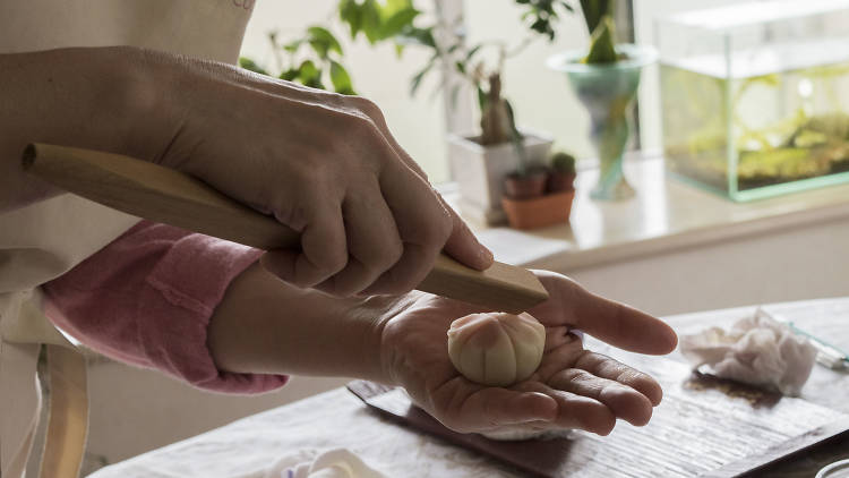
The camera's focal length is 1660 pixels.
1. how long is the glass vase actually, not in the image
Approximately 0.15m
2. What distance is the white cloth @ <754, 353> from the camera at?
Approximately 0.99m
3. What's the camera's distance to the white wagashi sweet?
Approximately 0.86m
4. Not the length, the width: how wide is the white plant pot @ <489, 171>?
Approximately 0.10m
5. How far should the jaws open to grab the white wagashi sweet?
Approximately 0.05m
